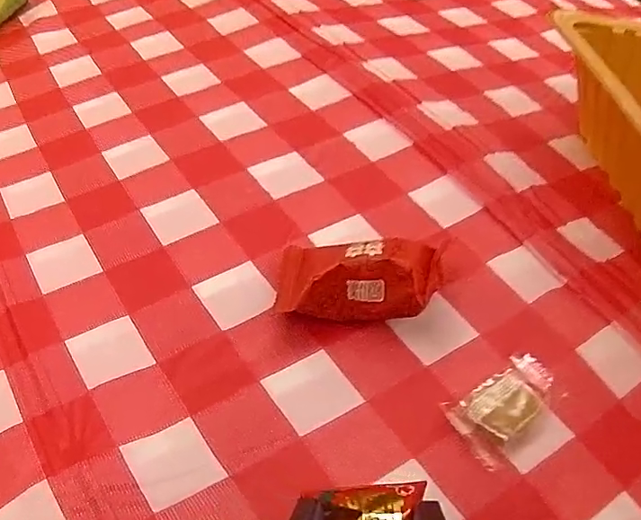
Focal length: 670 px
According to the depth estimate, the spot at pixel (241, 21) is 44.0 centimetres from the camera.
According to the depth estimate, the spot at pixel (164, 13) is 45.3 centimetres from the camera.
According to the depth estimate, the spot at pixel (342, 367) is 24.5 centimetres from the camera.
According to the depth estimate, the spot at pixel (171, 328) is 25.5 centimetres from the camera.
